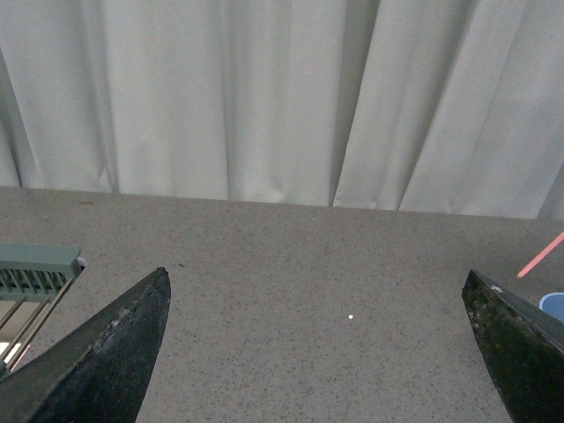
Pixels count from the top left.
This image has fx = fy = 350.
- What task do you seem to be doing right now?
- Unclear; nothing is being held
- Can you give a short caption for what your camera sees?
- Mostly empty grey surface before a curtain
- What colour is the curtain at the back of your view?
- The curtain is a pale grey or off-white.
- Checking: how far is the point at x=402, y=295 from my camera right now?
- 48.2 cm.
